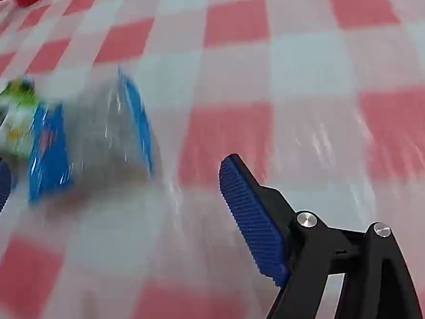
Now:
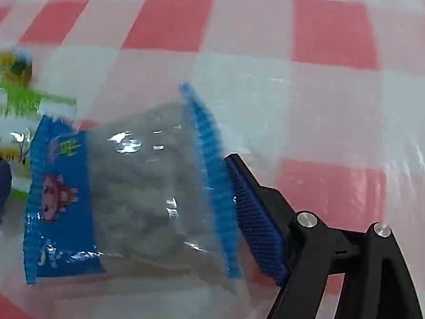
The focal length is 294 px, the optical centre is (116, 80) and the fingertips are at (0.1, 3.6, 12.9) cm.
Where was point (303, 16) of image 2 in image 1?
[214, 17]
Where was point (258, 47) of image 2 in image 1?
[180, 45]
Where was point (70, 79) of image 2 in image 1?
[60, 91]
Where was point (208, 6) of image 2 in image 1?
[150, 25]
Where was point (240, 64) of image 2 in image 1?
[167, 58]
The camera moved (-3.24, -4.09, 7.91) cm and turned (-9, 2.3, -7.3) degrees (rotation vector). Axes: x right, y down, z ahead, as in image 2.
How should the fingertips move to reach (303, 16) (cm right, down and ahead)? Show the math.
Match in image 1: (214, 17)
Lens distortion: too large to triangulate
Depth by eye ≈ 15.4 cm
Right of the camera ≈ 11.8 cm
Down from the camera ≈ -4.0 cm
Offset = (right, down, depth) - fingertips = (11.8, -4.0, 15.4) - (0.1, 3.6, 12.9) = (11.7, -7.6, 2.5) cm
Would the fingertips close on that exact spot? no
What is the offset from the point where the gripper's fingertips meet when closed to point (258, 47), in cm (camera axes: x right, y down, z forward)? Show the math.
Match in image 1: (180, 45)
Lens distortion: too large to triangulate
Depth by eye ≈ 15.5 cm
Right of the camera ≈ 8.2 cm
Down from the camera ≈ -1.9 cm
Offset = (right, down, depth) - fingertips = (8.2, -1.9, 15.5) - (0.1, 3.6, 12.9) = (8.1, -5.5, 2.6) cm
Would the fingertips close on that exact spot? no
